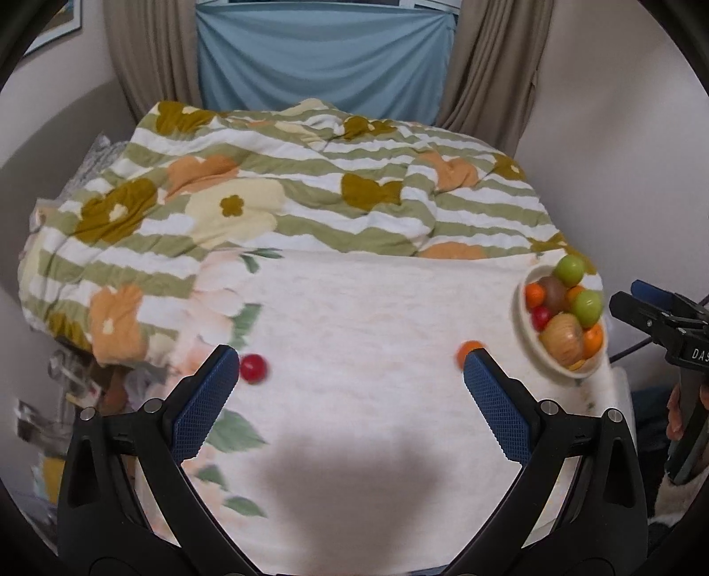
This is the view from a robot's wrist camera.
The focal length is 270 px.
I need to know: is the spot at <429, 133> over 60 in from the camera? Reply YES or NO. NO
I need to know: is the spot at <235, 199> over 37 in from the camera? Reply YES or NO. NO
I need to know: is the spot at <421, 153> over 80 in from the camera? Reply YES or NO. NO
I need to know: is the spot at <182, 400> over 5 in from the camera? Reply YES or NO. NO
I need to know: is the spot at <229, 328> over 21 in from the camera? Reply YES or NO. NO
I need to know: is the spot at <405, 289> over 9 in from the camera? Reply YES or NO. YES
